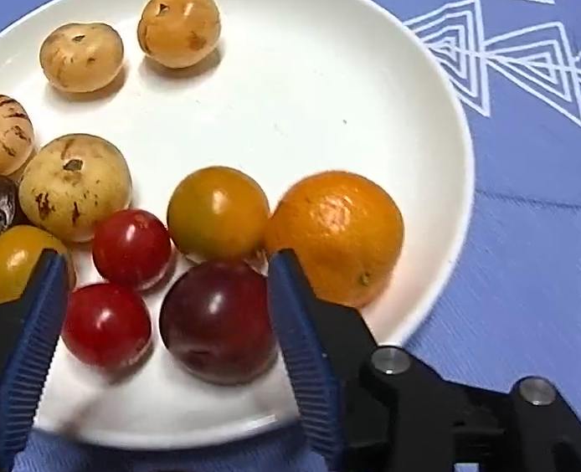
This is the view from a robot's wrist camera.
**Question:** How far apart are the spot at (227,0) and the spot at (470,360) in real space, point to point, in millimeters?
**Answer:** 224 millimeters

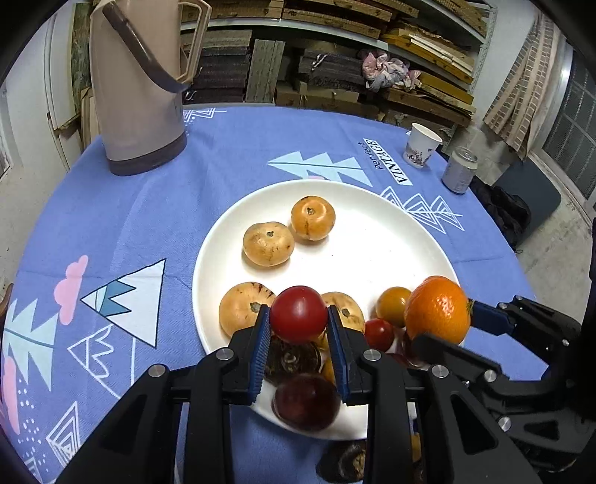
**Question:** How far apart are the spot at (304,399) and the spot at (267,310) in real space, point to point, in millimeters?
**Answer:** 54 millimeters

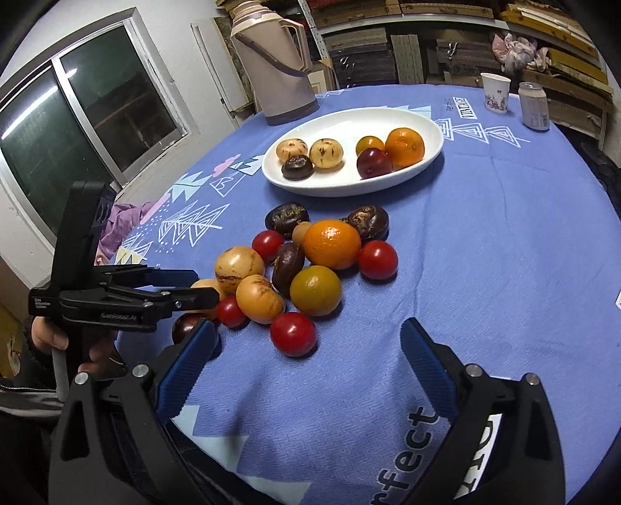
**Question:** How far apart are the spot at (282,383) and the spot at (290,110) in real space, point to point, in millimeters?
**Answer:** 607 millimeters

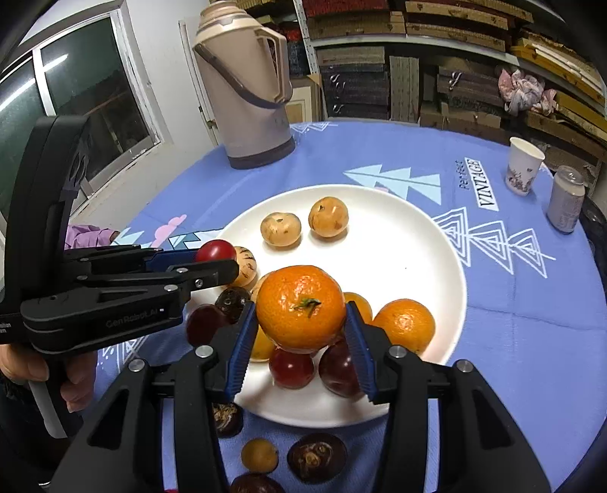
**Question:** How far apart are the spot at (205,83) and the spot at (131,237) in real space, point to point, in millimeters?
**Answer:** 339 millimeters

